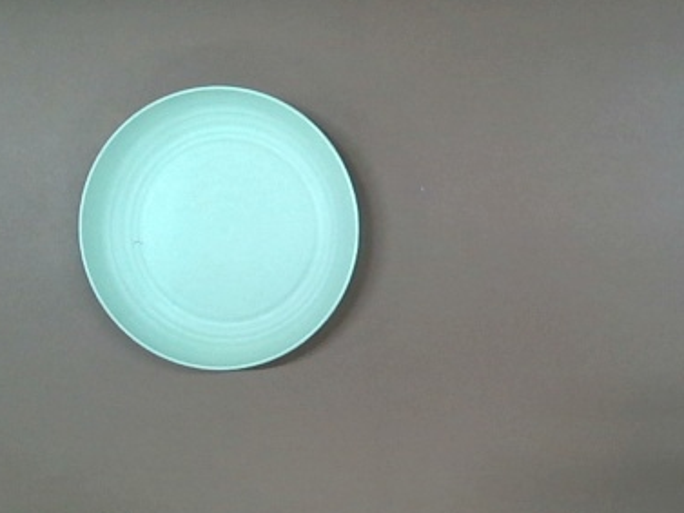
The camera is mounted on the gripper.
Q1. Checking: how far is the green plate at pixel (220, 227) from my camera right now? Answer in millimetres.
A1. 577

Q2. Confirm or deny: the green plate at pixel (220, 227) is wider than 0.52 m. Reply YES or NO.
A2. NO

